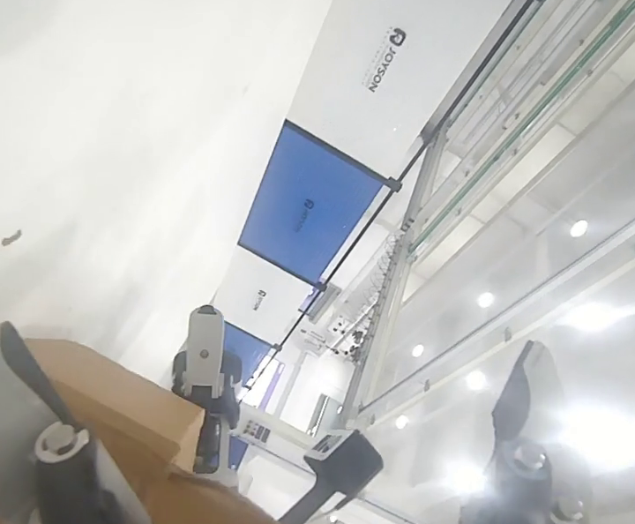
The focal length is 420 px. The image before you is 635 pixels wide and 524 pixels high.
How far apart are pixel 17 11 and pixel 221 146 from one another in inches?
8.93

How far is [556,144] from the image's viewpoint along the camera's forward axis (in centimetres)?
540.5

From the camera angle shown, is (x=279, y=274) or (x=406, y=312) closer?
(x=279, y=274)

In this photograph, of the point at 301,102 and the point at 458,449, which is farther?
the point at 458,449

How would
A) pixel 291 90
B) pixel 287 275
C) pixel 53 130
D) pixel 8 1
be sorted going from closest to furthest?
pixel 8 1, pixel 53 130, pixel 291 90, pixel 287 275

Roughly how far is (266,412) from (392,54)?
5.055 m

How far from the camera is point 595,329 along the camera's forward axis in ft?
14.567

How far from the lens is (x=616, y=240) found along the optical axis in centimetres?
417.5

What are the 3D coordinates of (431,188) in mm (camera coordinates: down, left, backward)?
(-1033, -1625, -6258)

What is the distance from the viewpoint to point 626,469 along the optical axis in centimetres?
422.6

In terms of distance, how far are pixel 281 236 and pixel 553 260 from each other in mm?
3212

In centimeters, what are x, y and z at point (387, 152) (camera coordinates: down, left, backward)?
(-77.9, -50.3, -318.7)

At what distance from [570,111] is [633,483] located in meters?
4.227

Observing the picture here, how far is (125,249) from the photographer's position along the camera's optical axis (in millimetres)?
234

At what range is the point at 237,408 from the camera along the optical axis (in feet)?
0.904

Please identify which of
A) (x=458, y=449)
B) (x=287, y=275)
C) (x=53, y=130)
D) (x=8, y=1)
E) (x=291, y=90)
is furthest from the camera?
(x=458, y=449)

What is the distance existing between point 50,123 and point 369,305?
682.4 centimetres

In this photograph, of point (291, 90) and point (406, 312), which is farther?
point (406, 312)

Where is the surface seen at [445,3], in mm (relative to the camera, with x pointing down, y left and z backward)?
(-1429, -713, -2536)

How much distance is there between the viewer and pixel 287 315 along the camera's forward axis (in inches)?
182.11

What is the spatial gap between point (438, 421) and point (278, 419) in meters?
2.402

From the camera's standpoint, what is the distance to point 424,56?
272.5 cm

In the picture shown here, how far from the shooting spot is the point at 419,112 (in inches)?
115.85
